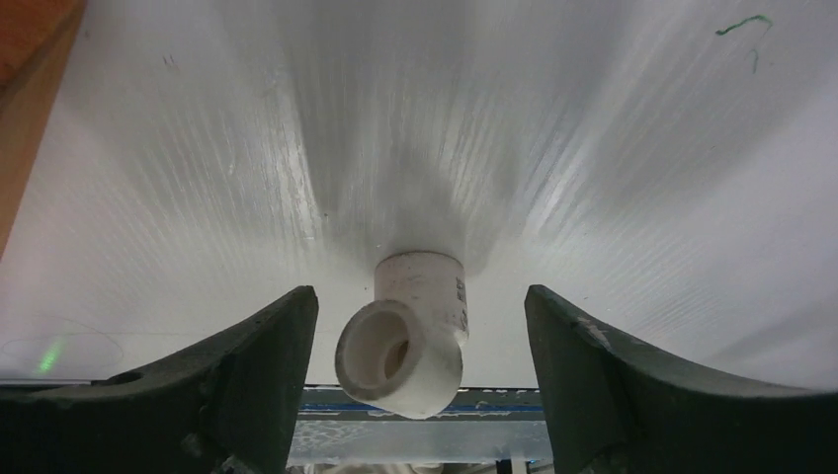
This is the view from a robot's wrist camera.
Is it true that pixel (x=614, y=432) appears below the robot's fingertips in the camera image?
Yes
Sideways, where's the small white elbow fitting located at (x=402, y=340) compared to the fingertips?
Left: 0.6 cm
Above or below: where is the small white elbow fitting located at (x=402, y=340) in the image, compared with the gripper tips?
Below
